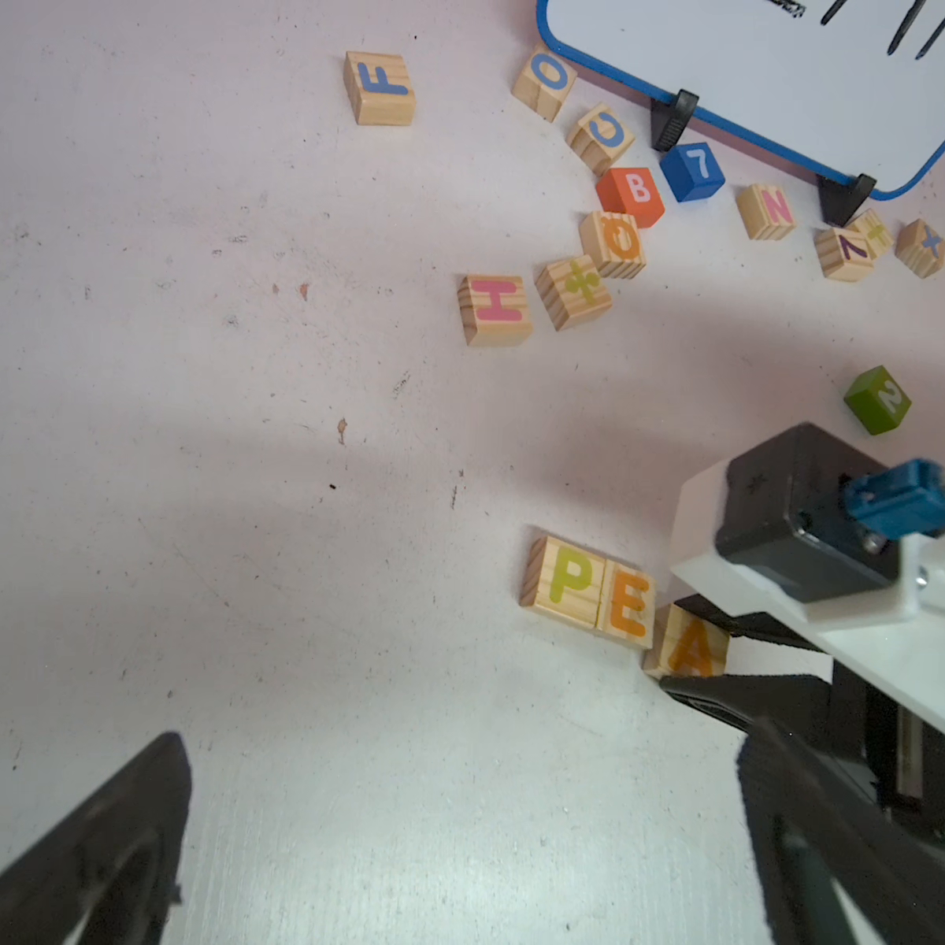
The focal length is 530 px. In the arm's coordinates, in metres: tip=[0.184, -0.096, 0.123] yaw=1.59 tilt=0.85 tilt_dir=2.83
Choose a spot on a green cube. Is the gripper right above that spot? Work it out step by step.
Green cube: pixel (879, 402)
Going straight down, the gripper lands at: (335, 707)
Gap right in the picture ~ 0.319 m
Gap up in the picture ~ 0.155 m
Picture right, in the arm's axes = (cos(yaw), sin(yaw)) = (cos(1.59), sin(1.59)) = (-0.019, 1.000)
Picture up, in the arm's axes = (-sin(yaw), cos(yaw)) = (-1.000, -0.019)
Move = gap right * picture right + gap up * picture up = 0.319 * (-0.019, 1.000) + 0.155 * (-1.000, -0.019) = (-0.161, 0.316) m
Goal = tip + move = (0.184, -0.096) + (-0.161, 0.316) = (0.023, 0.220) m
Length of the move = sqrt((-0.161)**2 + 0.316**2) = 0.355 m
Lined up (within 0.02 m)? 0.355 >= 0.02, so no
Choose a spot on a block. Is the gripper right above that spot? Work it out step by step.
Block: pixel (380, 90)
Going straight down, the gripper lands at: (335, 707)
Gap right in the picture ~ 0.003 m
Gap up in the picture ~ 0.267 m
Picture right, in the arm's axes = (cos(yaw), sin(yaw)) = (cos(1.59), sin(1.59)) = (-0.019, 1.000)
Picture up, in the arm's axes = (-sin(yaw), cos(yaw)) = (-1.000, -0.019)
Move = gap right * picture right + gap up * picture up = 0.003 * (-0.019, 1.000) + 0.267 * (-1.000, -0.019) = (-0.267, -0.002) m
Goal = tip + move = (0.184, -0.096) + (-0.267, -0.002) = (-0.083, -0.098) m
Length of the move = sqrt((-0.267)**2 + (-0.002)**2) = 0.267 m
Lined up (within 0.02 m)? 0.267 >= 0.02, so no
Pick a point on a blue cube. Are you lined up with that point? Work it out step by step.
Blue cube: pixel (690, 168)
Going straight down, the gripper lands at: (335, 707)
Gap right in the picture ~ 0.195 m
Gap up in the picture ~ 0.282 m
Picture right, in the arm's axes = (cos(yaw), sin(yaw)) = (cos(1.59), sin(1.59)) = (-0.019, 1.000)
Picture up, in the arm's axes = (-sin(yaw), cos(yaw)) = (-1.000, -0.019)
Move = gap right * picture right + gap up * picture up = 0.195 * (-0.019, 1.000) + 0.282 * (-1.000, -0.019) = (-0.286, 0.190) m
Goal = tip + move = (0.184, -0.096) + (-0.286, 0.190) = (-0.102, 0.094) m
Length of the move = sqrt((-0.286)**2 + 0.190**2) = 0.343 m
Lined up (within 0.02 m)? 0.343 >= 0.02, so no
